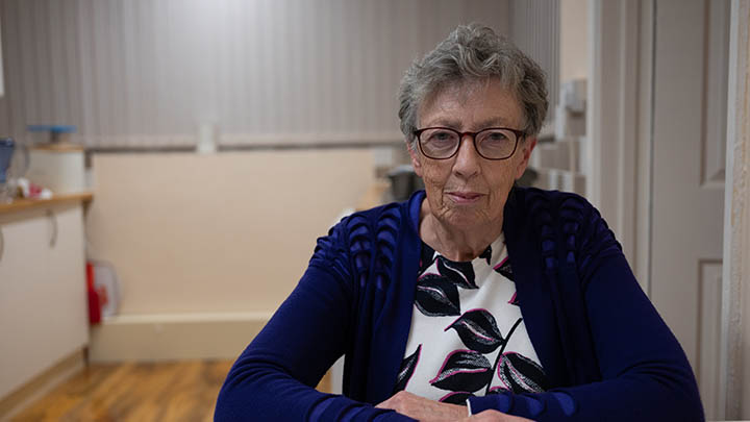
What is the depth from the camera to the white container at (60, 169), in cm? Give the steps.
Edge pixels: (26, 170), (85, 170)
Actual size parallel to the image plane ≈ 31.9 cm
Apparent size = 85 − 26 = 59 px
Focal length ≈ 630 px
Distance from the camera = focal length × actual size / apparent size = 630 × 31.9 / 59 = 340.6 cm
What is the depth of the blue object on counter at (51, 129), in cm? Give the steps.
Edge pixels: (26, 127), (75, 129)
Actual size parallel to the image plane ≈ 26.2 cm
Apparent size = √((75 − 26)² + (129 − 127)²) = 49 px
Distance from the camera = focal length × actual size / apparent size = 630 × 26.2 / 49 = 336.9 cm
